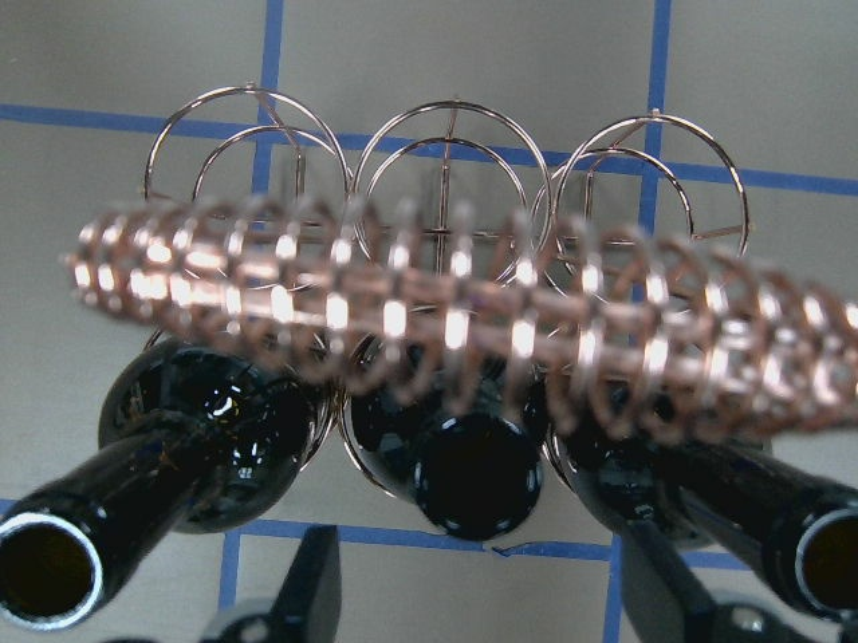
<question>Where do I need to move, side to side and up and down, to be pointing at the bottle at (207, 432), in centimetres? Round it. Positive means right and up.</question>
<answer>-8, 2</answer>
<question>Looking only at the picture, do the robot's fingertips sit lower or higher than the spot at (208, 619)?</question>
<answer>higher</answer>
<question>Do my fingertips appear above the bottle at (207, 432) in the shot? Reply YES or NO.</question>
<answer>NO</answer>
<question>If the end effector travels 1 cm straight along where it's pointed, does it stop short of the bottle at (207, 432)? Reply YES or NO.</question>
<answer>YES</answer>
